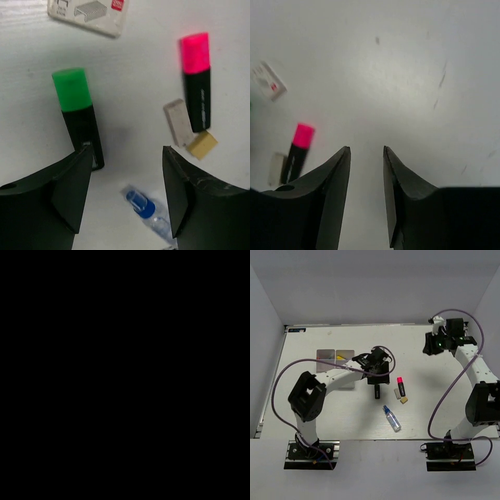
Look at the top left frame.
The z-distance from the camera to the green-capped highlighter at (78, 117) is 0.180 m.
To line the gripper up with the green-capped highlighter at (78, 117), it needs to move 0.044 m left.
